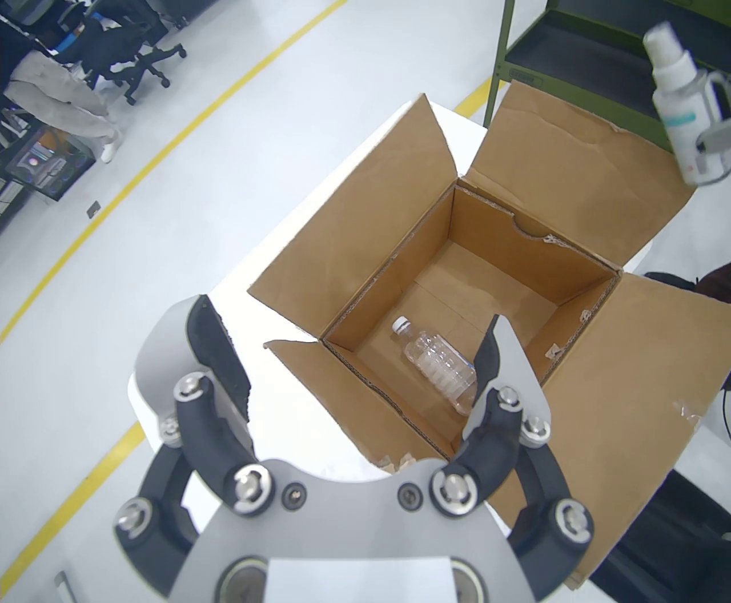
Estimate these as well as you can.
Operator: Please tell me the depth of the white cap at [401, 325] as seen from the camera. Reply in plain English.
Robot: The camera is 46 centimetres from the white cap at [401, 325].
Operator: I want to know how far the point at [71, 141] is from the camera. Reply in plain English.
Robot: That's 184 centimetres.
Operator: Is it the point at [120, 110] or the point at [189, 574] that's closer to the camera? Reply in plain English.
Robot: The point at [189, 574] sits closer.
